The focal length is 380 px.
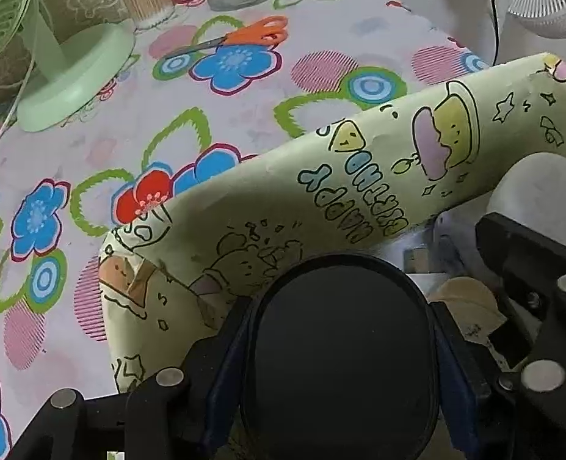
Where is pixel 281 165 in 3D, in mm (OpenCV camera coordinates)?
(-1, -20, 114)

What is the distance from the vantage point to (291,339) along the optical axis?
0.334 ft

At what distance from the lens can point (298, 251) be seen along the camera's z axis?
0.486 ft

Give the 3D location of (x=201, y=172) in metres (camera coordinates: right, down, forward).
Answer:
(-0.056, -0.038, 0.249)

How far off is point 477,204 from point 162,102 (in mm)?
260

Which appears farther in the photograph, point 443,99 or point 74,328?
point 74,328

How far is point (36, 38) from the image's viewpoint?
0.990 feet

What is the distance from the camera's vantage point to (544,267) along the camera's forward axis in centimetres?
7.7

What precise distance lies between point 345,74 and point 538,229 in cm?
21.6

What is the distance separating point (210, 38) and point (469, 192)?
0.295 meters

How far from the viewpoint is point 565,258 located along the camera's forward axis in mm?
69

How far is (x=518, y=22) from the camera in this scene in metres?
0.466

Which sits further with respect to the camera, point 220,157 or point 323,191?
point 220,157

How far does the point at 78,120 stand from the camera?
12.67 inches

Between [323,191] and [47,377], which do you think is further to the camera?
[47,377]

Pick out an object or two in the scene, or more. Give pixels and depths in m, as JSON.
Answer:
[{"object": "open box", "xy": [235, 204], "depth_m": 0.119}, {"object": "table", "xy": [101, 125], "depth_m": 0.307}, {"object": "matte black oval case", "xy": [342, 369], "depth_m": 0.095}, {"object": "white oval case", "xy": [559, 211], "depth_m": 0.092}]

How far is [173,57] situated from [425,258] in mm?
305

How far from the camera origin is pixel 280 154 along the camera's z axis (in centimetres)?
11.4
